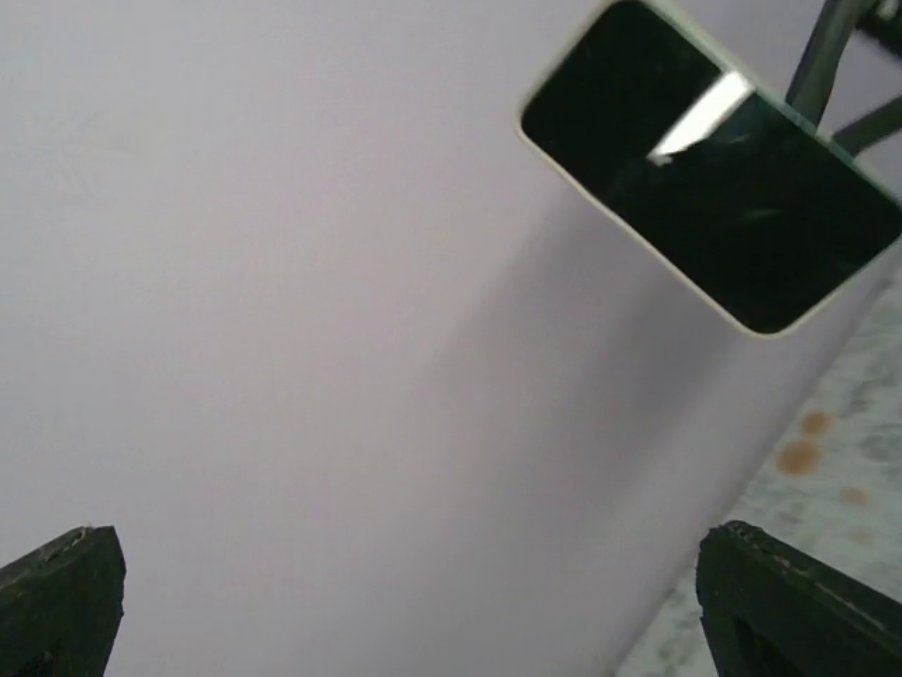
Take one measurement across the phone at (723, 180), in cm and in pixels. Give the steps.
Real size ≈ 14.7 cm
Edge pixels: (570, 48), (842, 283)
Apparent size = √((842 - 570)² + (283 - 48)²) = 359 px
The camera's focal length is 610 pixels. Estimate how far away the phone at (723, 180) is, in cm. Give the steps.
Distance = focal length · real size / apparent size = 610 · 14.7 / 359 = 25.0 cm
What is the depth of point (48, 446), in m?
0.45
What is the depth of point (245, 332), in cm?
48.3
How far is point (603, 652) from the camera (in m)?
0.61
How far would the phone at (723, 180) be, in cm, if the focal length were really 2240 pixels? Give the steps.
Distance = focal length · real size / apparent size = 2240 · 14.7 / 359 = 91.7 cm
